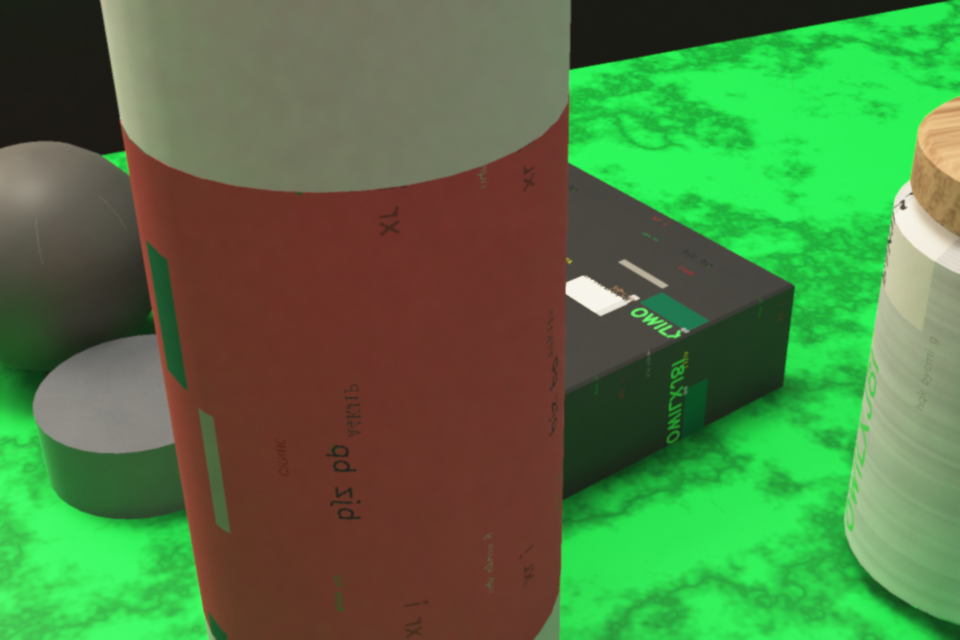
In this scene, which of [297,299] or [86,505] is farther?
[86,505]

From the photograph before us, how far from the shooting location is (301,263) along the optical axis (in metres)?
0.218

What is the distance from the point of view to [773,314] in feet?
1.324

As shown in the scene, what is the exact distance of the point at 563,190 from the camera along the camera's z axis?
0.797 ft

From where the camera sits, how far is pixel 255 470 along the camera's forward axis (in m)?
0.245

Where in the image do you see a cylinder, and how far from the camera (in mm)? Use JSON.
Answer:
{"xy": [110, 431], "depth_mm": 374}

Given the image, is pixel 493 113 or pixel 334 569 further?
pixel 334 569

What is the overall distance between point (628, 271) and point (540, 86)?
194 millimetres

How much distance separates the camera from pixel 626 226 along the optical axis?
433 mm

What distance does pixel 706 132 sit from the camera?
57.2cm

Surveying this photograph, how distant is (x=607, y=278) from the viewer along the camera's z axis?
0.408m

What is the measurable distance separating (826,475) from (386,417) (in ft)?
0.629

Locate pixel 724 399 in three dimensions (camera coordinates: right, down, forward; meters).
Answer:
(0.070, 0.023, 0.407)

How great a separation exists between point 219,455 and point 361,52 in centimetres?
8.3

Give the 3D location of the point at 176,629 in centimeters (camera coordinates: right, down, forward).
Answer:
(-7.3, 7.5, 34.4)

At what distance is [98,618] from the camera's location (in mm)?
348

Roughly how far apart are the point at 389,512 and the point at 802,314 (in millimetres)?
246

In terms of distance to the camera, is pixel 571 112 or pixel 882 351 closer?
pixel 882 351
